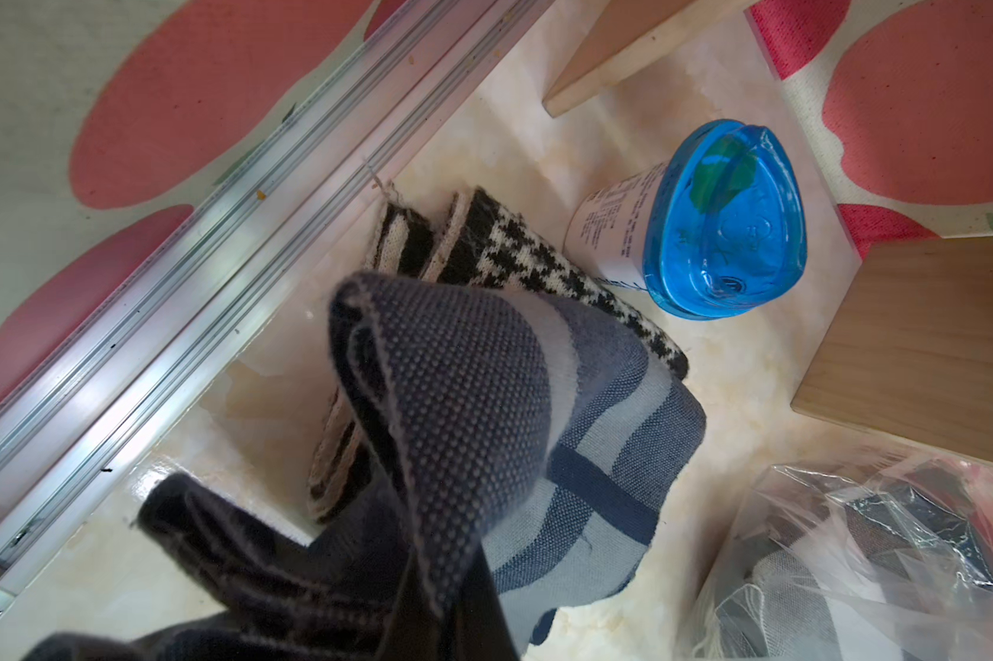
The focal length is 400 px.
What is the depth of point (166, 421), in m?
0.215
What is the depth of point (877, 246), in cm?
41.6
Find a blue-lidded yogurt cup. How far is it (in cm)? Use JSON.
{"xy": [692, 230], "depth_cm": 20.0}
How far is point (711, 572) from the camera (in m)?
0.362
